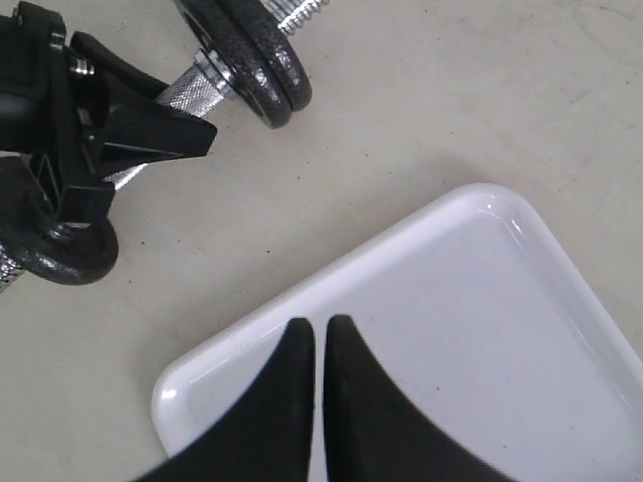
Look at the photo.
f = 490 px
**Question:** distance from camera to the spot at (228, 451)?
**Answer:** 6.5 cm

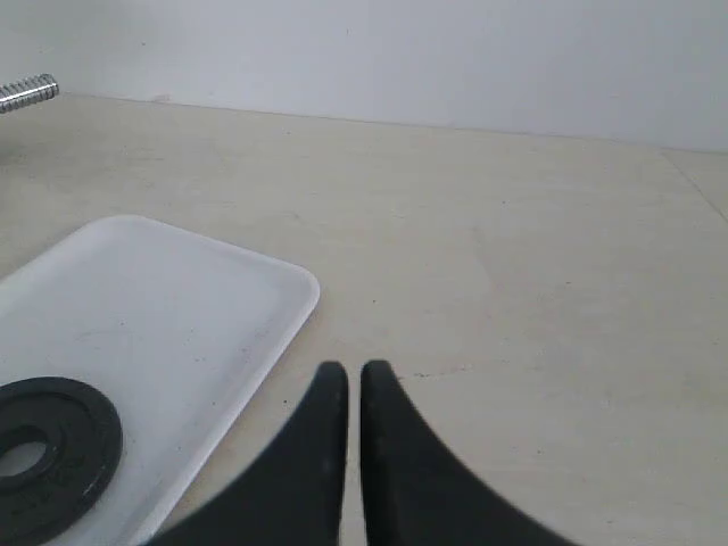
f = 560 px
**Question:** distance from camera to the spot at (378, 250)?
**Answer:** 45.7 cm

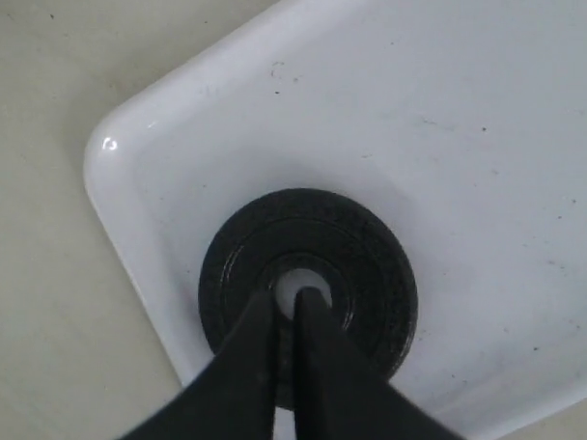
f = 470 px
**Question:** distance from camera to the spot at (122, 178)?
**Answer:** 22.6 cm

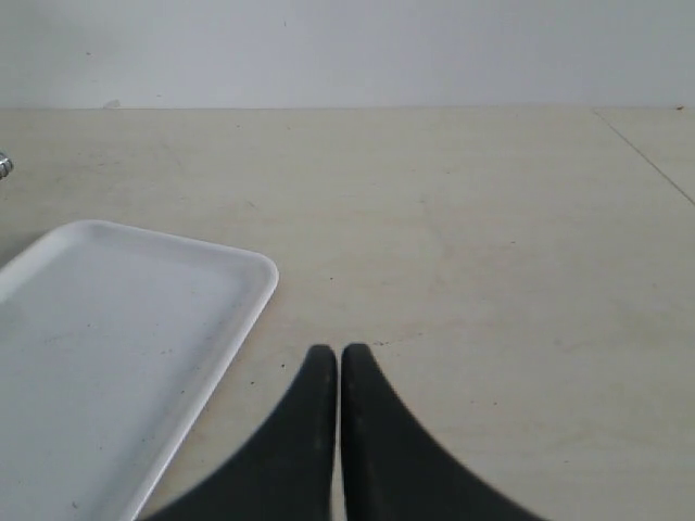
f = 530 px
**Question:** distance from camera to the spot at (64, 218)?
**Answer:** 46.6 cm

